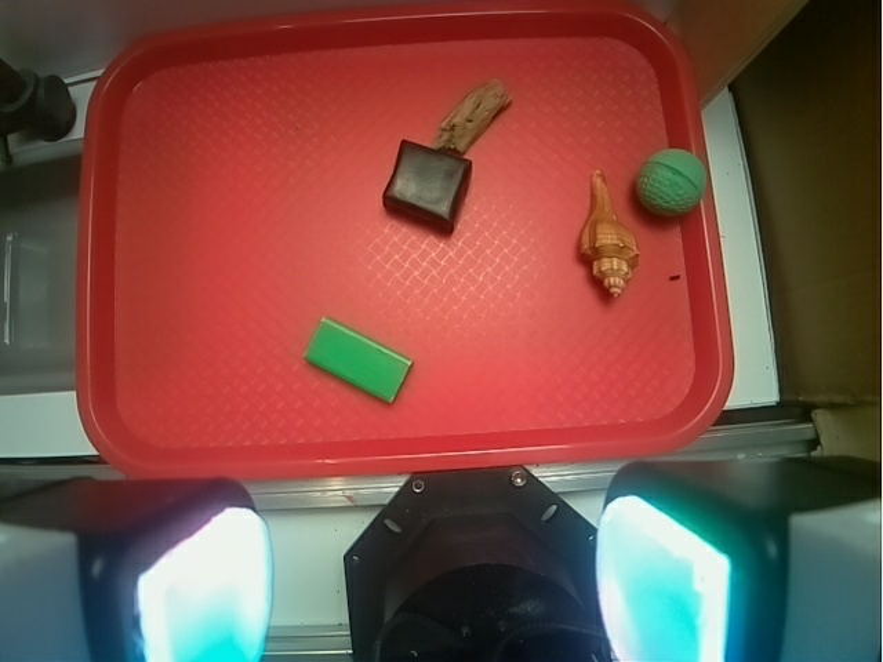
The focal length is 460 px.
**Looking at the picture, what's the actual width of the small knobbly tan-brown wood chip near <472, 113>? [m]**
0.024 m

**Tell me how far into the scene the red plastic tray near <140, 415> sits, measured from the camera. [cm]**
28.9 cm

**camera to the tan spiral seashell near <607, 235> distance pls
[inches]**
10.6 in

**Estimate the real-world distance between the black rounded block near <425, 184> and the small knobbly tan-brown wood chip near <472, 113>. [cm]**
5.9 cm

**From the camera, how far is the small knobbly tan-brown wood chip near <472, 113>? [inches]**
11.4 in

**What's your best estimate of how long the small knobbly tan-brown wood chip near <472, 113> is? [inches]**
2.2 in

